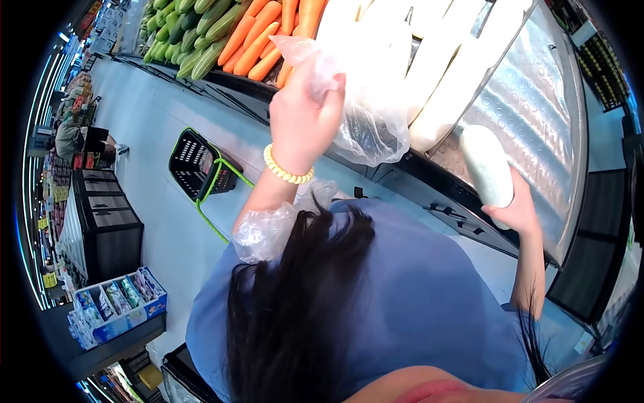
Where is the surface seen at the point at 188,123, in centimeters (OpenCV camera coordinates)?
(-146.0, -72.6, 163.4)

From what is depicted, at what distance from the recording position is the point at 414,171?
51.3 centimetres

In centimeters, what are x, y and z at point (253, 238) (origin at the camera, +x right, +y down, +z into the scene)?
(-8.7, 4.7, 21.4)

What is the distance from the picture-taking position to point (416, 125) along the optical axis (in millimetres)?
397

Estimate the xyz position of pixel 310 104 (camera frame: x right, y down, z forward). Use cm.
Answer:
(-2.0, -8.5, 18.0)

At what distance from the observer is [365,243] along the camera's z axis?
210 millimetres

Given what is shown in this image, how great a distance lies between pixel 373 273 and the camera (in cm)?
18.0

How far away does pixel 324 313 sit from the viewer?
0.472ft

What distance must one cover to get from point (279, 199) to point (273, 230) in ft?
0.14

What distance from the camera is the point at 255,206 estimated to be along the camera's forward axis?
259 millimetres

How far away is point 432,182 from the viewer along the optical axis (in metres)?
0.50

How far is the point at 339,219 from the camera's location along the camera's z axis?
0.813ft

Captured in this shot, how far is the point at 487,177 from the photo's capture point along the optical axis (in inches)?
8.82
